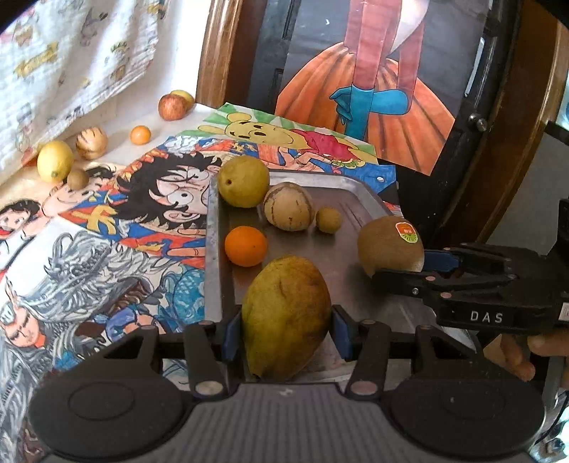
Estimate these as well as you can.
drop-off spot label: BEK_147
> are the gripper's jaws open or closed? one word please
open
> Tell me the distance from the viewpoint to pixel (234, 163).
24.3 centimeters
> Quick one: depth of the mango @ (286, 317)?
11.7 centimeters
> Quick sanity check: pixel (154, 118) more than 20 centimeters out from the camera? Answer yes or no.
Yes
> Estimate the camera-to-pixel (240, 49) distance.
52.7 centimeters
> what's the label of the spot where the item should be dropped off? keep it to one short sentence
the drop-off spot is labeled BEK_147.
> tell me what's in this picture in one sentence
a black gripper is positioned around a big yellow-orange fruit, with more round fruit-like items on a gray tray and on the colorful cartoon-print cloth around it.
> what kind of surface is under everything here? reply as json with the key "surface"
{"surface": "a surface covered with colorful cartoon-print cloth"}
